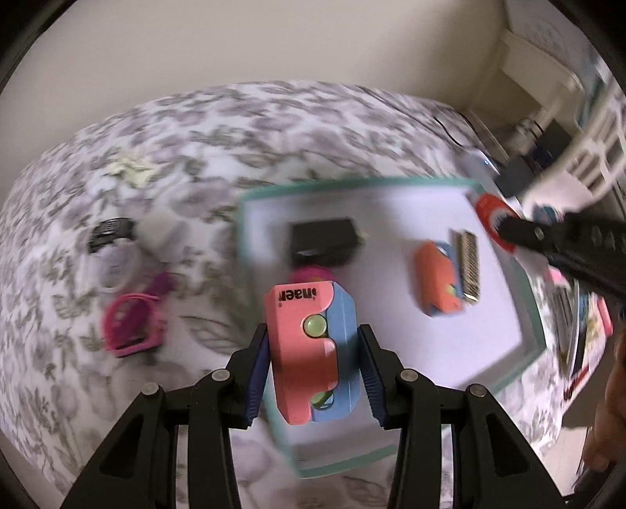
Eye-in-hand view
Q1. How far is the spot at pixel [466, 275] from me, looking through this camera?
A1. 0.20 meters

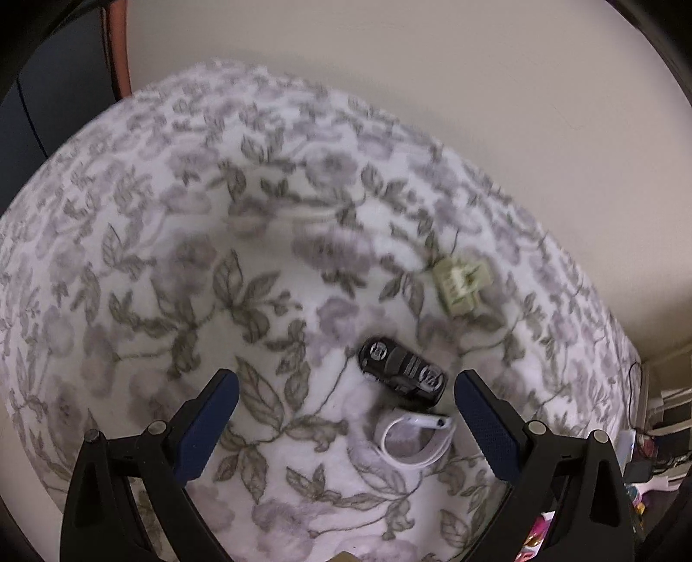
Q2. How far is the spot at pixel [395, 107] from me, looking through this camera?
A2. 0.35 meters

